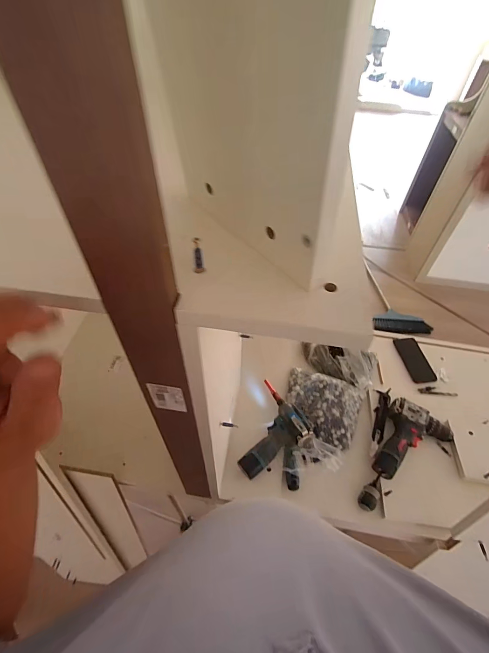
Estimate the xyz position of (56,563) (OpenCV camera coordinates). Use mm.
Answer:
(-652, 822, 1137)

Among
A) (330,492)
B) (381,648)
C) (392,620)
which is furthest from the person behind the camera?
(330,492)

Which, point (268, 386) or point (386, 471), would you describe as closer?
point (386, 471)

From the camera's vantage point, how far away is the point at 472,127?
196.0 centimetres

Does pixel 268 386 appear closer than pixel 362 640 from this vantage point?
No

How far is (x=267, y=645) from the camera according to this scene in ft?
0.766

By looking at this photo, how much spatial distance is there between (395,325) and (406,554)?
1.293 metres

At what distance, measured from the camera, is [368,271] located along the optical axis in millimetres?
2368

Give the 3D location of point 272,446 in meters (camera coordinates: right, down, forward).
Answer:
(0.066, 0.289, 0.780)

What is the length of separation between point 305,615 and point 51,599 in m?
1.376

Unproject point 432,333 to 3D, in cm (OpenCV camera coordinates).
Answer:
(118.4, 4.8, 204.0)

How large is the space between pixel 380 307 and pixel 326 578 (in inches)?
81.13

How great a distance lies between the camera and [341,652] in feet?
0.731

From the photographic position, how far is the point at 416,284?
2.421 meters

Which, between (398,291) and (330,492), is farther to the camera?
(398,291)

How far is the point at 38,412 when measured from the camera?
0.221 m

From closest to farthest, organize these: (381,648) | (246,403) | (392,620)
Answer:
(381,648)
(392,620)
(246,403)

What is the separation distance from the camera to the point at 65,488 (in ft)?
2.381

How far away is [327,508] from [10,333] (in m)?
0.764

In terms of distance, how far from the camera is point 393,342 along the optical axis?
1.058 meters

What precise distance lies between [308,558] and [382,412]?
24.61 inches

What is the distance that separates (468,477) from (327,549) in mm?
626

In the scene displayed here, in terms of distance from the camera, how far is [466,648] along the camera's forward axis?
0.236m
